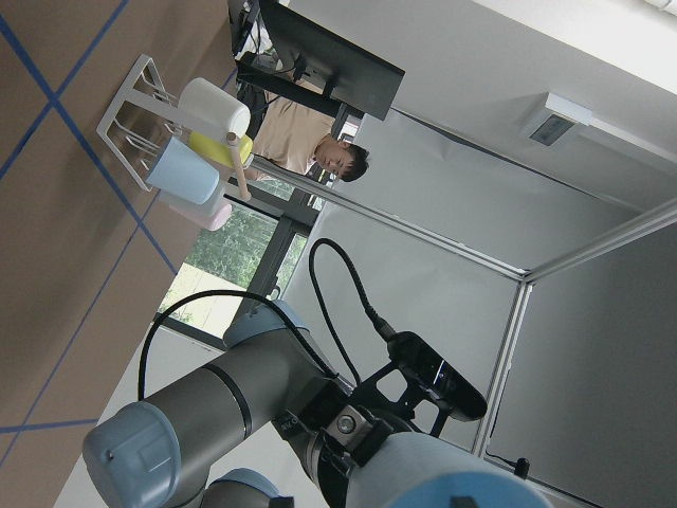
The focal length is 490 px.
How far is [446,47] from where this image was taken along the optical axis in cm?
240.8

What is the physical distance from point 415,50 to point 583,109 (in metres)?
0.884

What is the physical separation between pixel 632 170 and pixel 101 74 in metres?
2.854

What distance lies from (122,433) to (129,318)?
0.766 metres

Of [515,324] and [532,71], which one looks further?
[532,71]

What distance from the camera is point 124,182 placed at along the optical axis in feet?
2.616

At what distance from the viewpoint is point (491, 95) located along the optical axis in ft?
8.515

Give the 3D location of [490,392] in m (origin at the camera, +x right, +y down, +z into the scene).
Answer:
(0.404, 0.361, 1.314)

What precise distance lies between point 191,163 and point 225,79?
0.444 meters

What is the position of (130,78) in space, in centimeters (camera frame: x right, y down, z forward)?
(-28.6, -24.4, 67.4)

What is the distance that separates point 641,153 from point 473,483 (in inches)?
111.35

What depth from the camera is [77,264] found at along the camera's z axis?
2.487 feet

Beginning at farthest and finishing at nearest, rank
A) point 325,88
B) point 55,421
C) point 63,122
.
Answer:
point 325,88
point 55,421
point 63,122

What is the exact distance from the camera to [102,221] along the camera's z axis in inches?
30.64

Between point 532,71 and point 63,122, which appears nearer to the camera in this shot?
point 63,122

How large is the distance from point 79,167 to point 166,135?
0.243 metres

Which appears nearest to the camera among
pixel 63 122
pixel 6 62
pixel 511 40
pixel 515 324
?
pixel 6 62

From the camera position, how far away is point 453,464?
0.207 metres

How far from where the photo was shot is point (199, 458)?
16.03 inches

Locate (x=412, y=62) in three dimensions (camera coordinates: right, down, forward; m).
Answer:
(0.384, -1.021, 2.591)

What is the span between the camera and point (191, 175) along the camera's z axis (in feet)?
2.219

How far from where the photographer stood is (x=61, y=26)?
1.681ft

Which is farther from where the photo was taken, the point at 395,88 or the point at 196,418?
the point at 395,88
